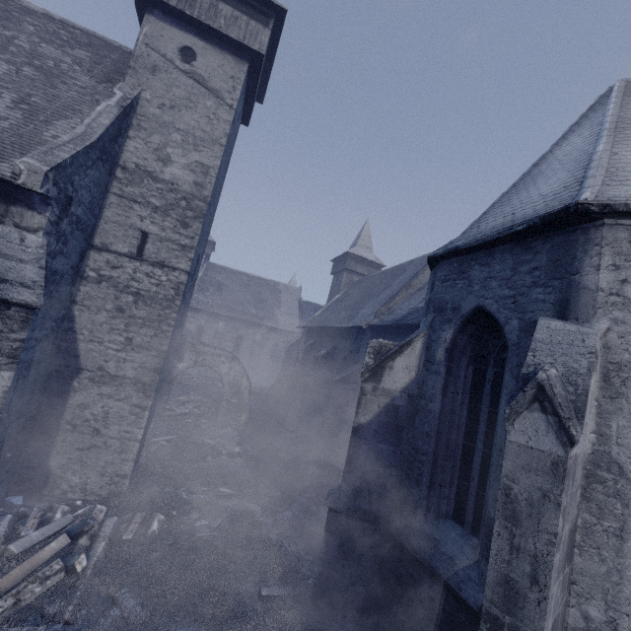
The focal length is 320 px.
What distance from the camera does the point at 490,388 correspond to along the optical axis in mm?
5258

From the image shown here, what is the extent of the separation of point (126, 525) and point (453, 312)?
8748 mm

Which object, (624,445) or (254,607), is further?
(254,607)

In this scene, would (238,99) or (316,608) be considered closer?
(316,608)

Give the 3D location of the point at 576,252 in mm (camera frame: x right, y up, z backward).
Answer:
(3416, 820, -4133)

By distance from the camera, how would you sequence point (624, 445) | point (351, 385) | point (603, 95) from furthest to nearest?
1. point (351, 385)
2. point (603, 95)
3. point (624, 445)

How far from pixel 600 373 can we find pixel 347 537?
16.2 feet

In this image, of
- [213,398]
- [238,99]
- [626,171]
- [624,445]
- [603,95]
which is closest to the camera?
[624,445]

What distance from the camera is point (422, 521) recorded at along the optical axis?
17.8 feet

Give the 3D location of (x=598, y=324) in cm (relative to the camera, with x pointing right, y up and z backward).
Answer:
(339, -11, -377)

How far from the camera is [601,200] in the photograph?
12.7ft

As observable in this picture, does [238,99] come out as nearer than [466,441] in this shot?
No

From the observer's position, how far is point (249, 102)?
39.5 feet

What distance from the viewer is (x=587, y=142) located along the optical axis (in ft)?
18.9

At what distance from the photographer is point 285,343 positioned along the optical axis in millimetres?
37750

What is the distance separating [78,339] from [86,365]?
0.71 m

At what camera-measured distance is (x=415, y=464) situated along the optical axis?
566 centimetres

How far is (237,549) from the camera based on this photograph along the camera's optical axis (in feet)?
23.3

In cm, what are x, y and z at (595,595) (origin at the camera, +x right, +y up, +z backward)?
(300, -300, -338)

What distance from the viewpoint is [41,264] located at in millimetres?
5828

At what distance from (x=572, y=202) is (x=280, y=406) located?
50.5ft

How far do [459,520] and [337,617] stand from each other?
296 cm

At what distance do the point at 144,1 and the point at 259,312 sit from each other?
98.0 ft
